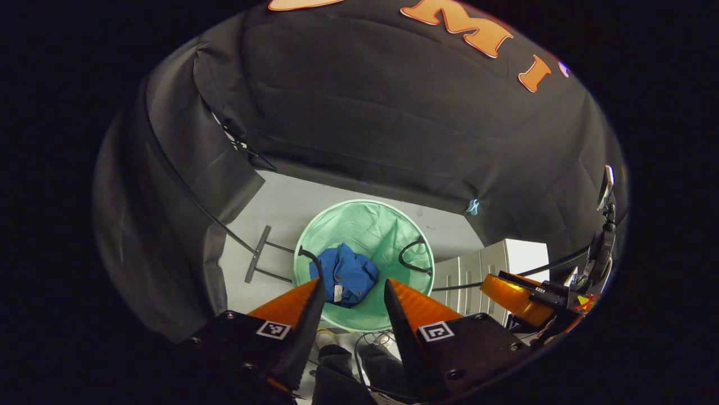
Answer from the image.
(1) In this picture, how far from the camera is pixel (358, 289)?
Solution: Around 0.550 m
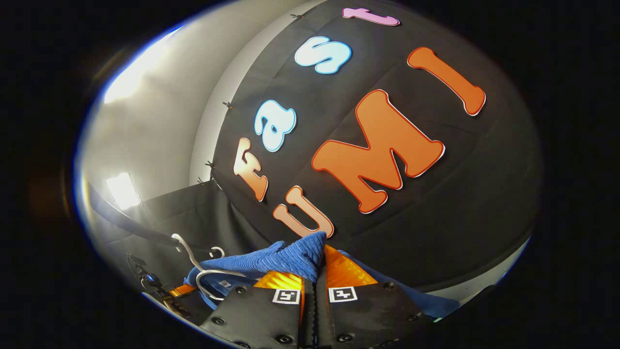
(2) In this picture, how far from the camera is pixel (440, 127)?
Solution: Around 0.303 m
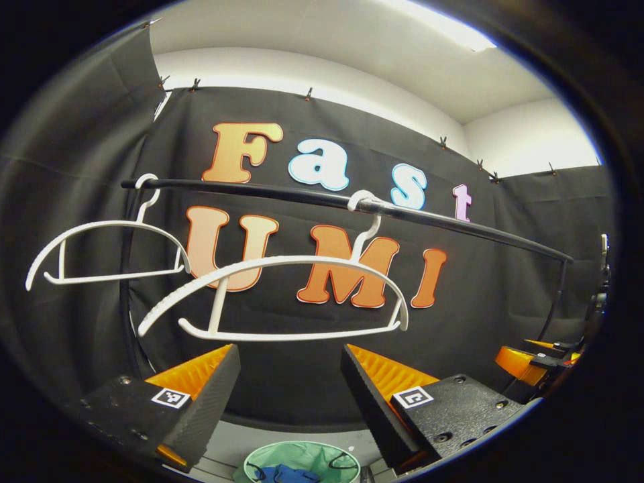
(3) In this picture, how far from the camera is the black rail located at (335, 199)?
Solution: Around 0.240 m
